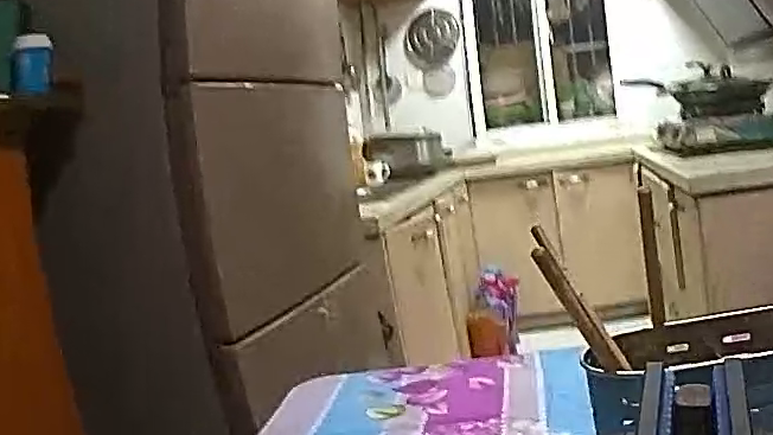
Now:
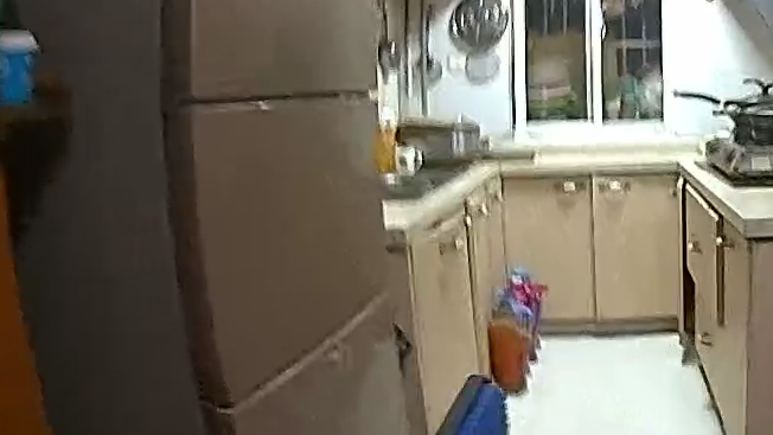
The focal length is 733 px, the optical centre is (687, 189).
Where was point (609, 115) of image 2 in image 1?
[565, 115]
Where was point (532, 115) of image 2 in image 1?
[491, 123]
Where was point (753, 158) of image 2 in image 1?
[698, 130]
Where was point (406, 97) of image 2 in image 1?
[369, 116]
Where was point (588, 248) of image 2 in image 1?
[555, 240]
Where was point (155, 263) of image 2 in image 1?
[163, 221]
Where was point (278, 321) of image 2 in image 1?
[270, 273]
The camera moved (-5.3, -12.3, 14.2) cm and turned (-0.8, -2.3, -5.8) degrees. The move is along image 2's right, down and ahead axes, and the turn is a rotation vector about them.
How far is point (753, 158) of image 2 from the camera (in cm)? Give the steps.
Match in image 1: (698, 130)
Lens distortion: small
With the camera's turn undone = (698, 130) rotated by (0.8, 2.3, 5.8) degrees = (734, 123)
Parallax in y = 123 - 158 = -35 px
Pixels from centre = 123 - 189 = -66 px
Depth = (focal length · move down - pixels from centre · move ahead) / parallax = (733 · (-12.3) - (-66) · 14.2) / (-35) = (-9015.9 - (-937.2)) / (-35) = -8078.7 / (-35) = 230.8 cm
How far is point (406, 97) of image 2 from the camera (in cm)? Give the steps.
Match in image 1: (369, 116)
Lens distortion: too large to triangulate
Depth by eye ≈ 330.4 cm
